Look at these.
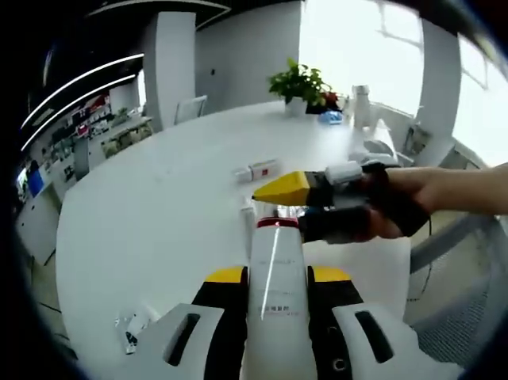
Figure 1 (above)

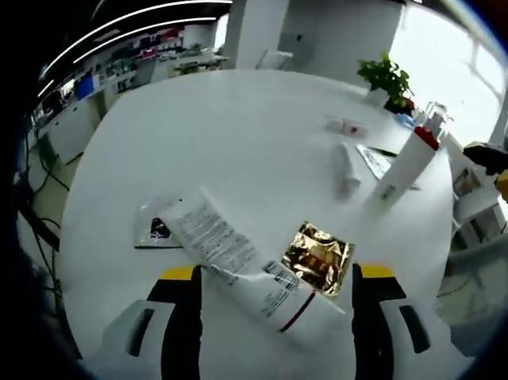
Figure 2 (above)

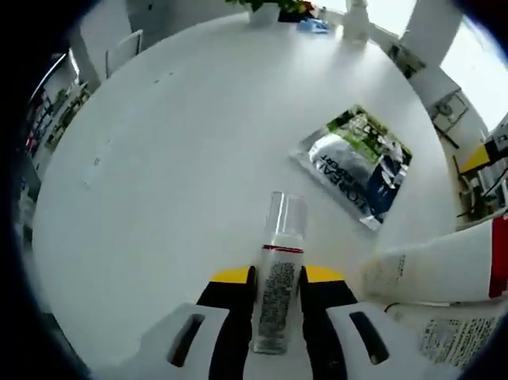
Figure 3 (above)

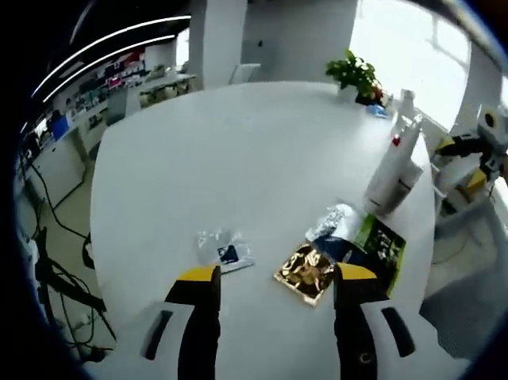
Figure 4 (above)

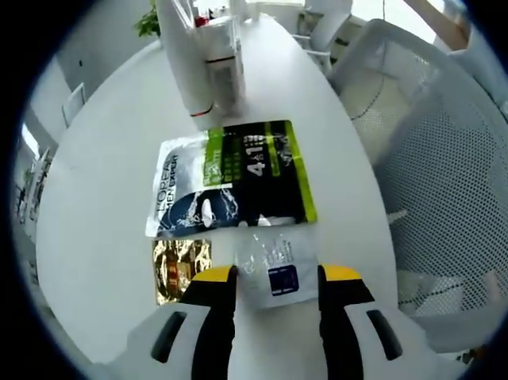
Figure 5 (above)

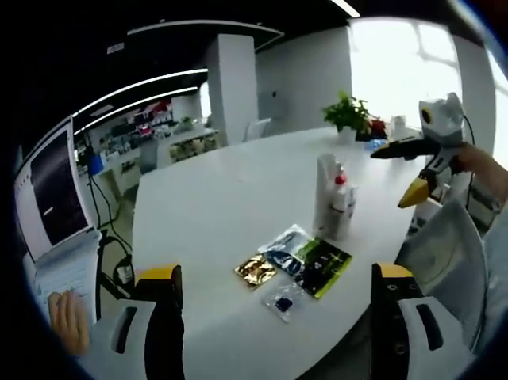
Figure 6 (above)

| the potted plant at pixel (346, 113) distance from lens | 97.1 cm |
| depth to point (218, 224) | 41.6 cm |
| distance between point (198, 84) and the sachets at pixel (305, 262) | 602.2 cm |
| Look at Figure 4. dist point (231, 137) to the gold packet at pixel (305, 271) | 33.3 cm |
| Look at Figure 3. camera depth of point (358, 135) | 17.5 cm |
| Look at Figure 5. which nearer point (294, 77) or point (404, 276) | point (404, 276) |
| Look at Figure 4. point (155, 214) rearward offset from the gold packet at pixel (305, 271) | 2.9 cm |
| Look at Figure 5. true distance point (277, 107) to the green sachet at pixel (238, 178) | 11.2 cm |
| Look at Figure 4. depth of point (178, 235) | 19.7 cm |
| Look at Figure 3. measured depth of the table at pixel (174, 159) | 15.6 cm |
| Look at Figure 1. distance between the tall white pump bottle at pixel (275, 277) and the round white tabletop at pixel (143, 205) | 35.5 cm |
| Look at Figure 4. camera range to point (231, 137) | 38.2 cm |
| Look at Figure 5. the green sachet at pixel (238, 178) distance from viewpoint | 14.8 cm |
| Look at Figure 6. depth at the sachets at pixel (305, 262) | 29.4 cm |
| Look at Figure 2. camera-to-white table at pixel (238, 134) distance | 26.5 cm |
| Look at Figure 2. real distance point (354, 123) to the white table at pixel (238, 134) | 26.2 cm |
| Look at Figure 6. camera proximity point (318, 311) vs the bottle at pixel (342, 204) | point (318, 311) |
